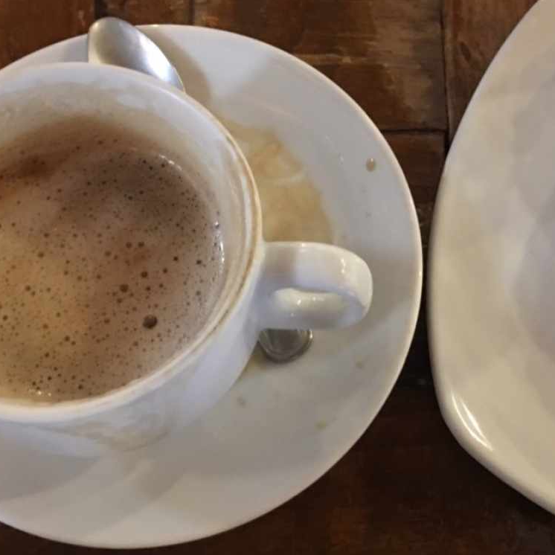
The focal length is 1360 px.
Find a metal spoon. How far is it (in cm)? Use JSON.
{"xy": [157, 64], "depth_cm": 39.3}
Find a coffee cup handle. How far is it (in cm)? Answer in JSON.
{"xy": [312, 287], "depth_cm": 33.7}
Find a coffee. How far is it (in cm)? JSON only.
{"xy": [78, 263], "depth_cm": 36.8}
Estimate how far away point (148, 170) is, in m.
0.377
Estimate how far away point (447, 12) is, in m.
0.480
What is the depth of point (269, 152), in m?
0.396
